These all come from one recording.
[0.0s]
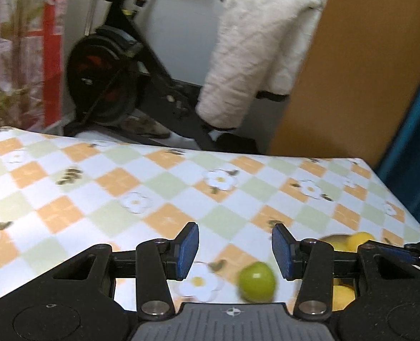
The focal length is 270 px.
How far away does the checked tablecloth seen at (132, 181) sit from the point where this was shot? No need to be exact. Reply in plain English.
Around 408 mm.
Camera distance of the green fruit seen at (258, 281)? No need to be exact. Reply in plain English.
269 mm, roughly.
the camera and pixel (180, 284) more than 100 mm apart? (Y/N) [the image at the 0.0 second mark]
Y
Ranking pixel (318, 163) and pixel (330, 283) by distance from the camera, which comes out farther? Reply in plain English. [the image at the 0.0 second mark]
Pixel (318, 163) is the farther one.
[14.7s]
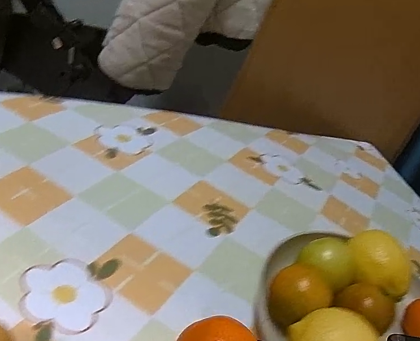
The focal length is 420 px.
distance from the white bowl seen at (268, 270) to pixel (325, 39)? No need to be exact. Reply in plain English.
472 mm or so.
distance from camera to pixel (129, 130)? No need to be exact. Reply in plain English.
That's 437 mm.
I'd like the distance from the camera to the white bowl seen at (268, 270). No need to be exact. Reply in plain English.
286 mm or so.
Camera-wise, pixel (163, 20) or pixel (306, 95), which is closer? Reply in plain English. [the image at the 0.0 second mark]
Pixel (306, 95), it seems.
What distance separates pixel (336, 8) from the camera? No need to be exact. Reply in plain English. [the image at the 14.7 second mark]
Close to 610 mm.
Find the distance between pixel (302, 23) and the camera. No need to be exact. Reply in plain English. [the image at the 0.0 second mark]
Approximately 706 mm.
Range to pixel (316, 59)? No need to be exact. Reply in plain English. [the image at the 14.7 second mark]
About 657 mm.
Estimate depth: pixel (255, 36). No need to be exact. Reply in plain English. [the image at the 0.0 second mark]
That's 705 mm.
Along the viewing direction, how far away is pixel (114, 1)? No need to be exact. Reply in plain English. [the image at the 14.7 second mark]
Approximately 1226 mm.
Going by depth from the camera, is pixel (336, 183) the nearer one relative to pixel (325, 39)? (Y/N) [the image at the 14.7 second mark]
Y
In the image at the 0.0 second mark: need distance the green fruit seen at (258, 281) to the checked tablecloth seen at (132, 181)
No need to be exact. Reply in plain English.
Best guess: 242 mm.
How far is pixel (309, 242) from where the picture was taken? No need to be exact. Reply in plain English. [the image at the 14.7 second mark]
About 311 mm from the camera.
